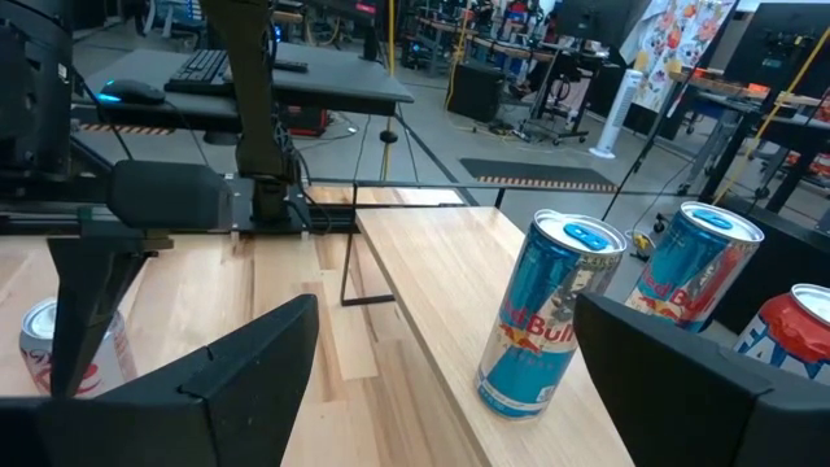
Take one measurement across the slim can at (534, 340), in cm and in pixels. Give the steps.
True size ≈ 14.0 cm
Edges: (503, 416), (586, 217)
Size in the image = √((586 − 503)² + (416 − 217)²) = 216 px
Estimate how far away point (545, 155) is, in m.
4.060
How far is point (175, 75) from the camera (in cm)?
104.6
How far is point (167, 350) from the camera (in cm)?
45.6
